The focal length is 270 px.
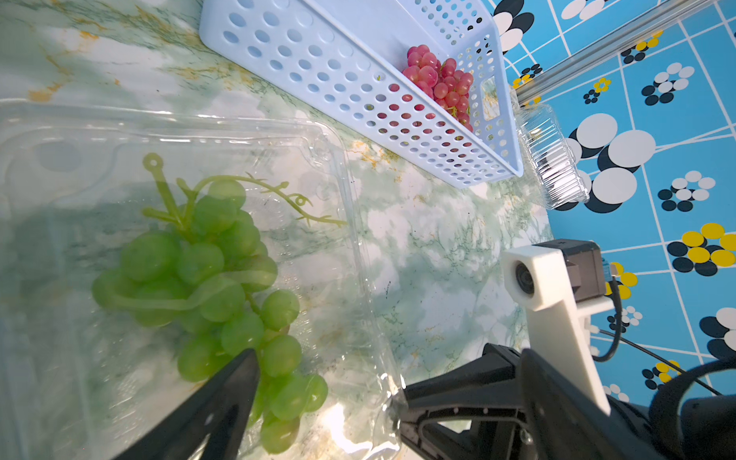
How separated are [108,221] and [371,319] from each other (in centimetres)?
17.7

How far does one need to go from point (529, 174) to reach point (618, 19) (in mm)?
364

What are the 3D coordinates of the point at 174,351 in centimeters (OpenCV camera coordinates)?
(-10.0, 5.8, 14.7)

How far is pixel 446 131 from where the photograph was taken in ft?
0.811

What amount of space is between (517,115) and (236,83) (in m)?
0.666

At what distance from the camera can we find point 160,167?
156 millimetres

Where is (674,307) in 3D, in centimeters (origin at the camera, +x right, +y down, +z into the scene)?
(61.4, 14.7, 50.8)

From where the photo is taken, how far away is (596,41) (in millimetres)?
570

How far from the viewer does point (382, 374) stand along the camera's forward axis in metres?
0.226

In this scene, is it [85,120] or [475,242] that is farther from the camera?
[475,242]

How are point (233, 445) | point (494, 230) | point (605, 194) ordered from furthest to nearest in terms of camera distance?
point (605, 194) → point (494, 230) → point (233, 445)

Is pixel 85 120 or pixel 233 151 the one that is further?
pixel 233 151

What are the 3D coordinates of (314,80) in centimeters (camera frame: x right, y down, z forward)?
(-4.0, -10.6, 19.8)

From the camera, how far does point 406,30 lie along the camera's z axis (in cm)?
35.8

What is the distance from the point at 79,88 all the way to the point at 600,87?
88.0 centimetres

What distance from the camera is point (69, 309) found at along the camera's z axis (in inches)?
5.01

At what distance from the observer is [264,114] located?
203 millimetres

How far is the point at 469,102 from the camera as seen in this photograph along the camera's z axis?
1.253 ft

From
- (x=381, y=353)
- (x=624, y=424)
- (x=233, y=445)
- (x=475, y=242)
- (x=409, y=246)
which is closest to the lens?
(x=233, y=445)

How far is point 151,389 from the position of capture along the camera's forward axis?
13.9 centimetres

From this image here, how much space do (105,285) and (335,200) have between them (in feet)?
0.474

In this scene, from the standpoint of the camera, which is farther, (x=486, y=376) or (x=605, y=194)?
(x=605, y=194)

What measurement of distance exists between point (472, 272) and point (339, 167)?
22.4 centimetres
